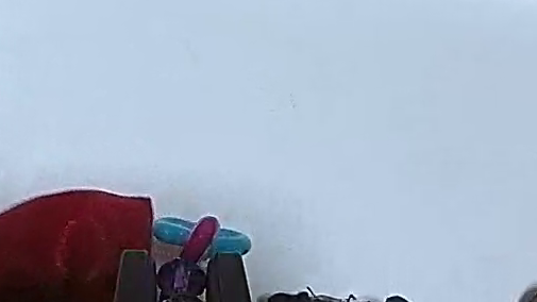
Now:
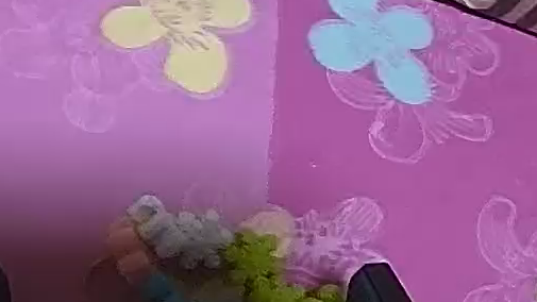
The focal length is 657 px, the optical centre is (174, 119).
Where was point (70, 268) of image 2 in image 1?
out of view
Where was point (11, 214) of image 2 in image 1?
out of view
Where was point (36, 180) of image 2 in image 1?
out of view
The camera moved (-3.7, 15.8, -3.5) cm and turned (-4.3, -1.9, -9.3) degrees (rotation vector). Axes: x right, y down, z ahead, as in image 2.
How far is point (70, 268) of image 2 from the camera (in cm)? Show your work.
Match in image 1: out of view, so can't triangulate
Depth ≈ 13.0 cm
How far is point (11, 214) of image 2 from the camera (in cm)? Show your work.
Match in image 1: out of view, so can't triangulate
Depth ≈ 13.3 cm
